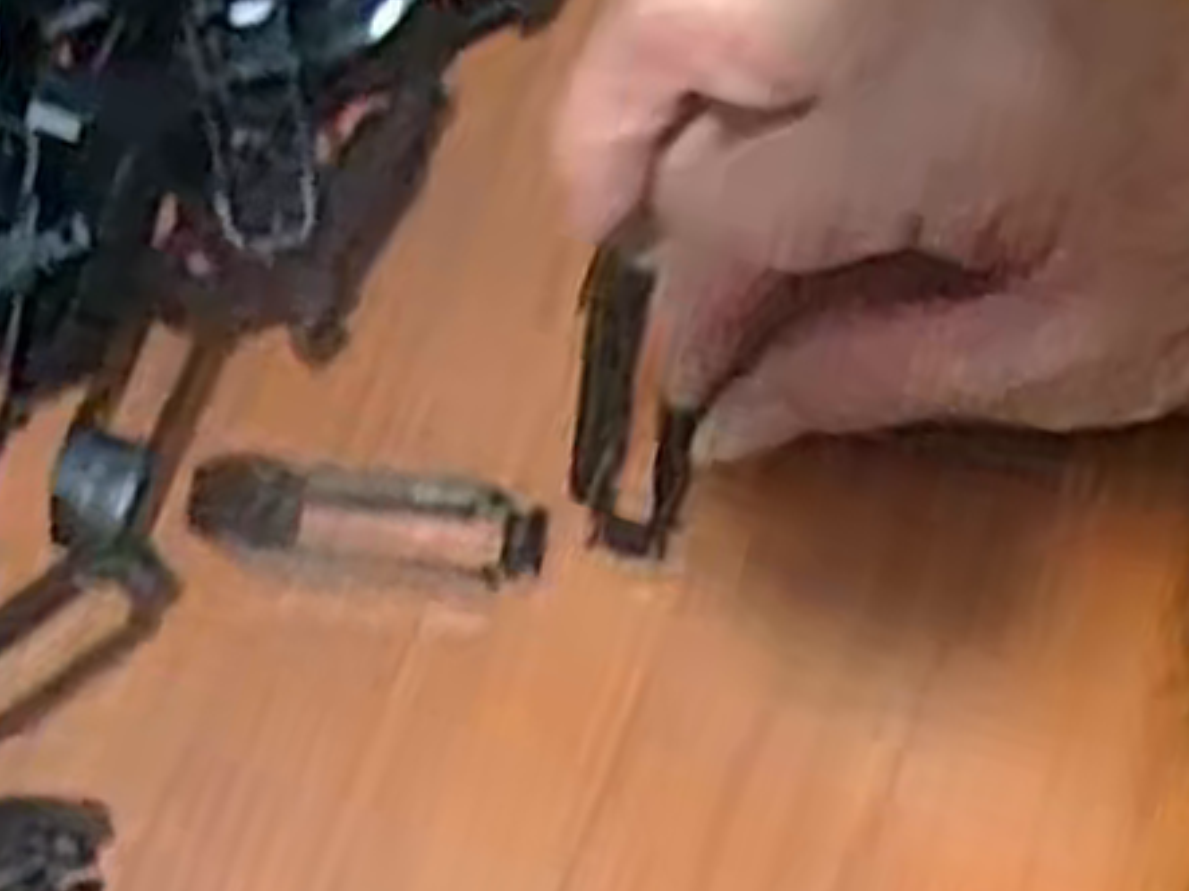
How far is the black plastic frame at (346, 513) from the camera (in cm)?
35.1
